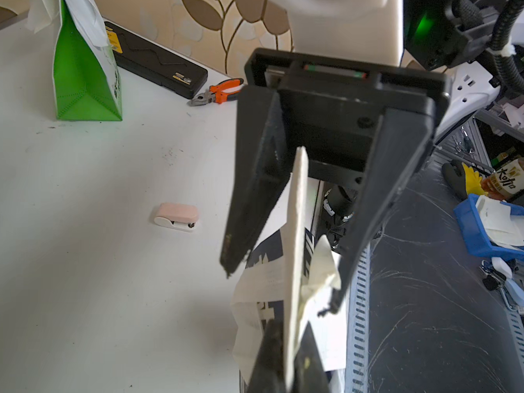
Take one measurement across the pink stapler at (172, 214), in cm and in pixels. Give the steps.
True size ≈ 6.7 cm
Edge pixels: (155, 211), (197, 220)
Size in the image = √((197 - 155)² + (220 - 211)²) = 43 px
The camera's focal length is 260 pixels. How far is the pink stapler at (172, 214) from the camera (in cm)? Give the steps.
Depth = focal length · true size / size in the image = 260 · 6.7 / 43 = 40.5 cm
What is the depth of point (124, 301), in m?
0.348
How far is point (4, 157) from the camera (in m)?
0.391
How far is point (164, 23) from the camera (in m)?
0.681
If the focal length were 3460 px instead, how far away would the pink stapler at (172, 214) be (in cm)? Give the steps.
Depth = focal length · true size / size in the image = 3460 · 6.7 / 43 = 539.1 cm
